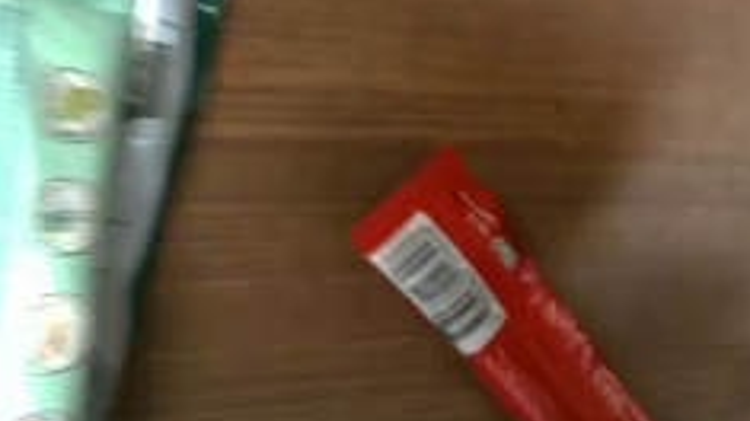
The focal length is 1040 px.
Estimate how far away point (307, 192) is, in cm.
22.5
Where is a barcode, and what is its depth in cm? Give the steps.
Position in the image: (422, 263)
Edges: (397, 235), (494, 332)
Size in pixels = √((494 - 397)² + (332 - 235)²) = 137 px
Actual size ≈ 3.2 cm
Depth = focal length × actual size / size in pixels = 1040 × 3.2 / 137 = 24.3 cm
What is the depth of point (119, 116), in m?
0.181
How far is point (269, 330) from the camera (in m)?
0.224
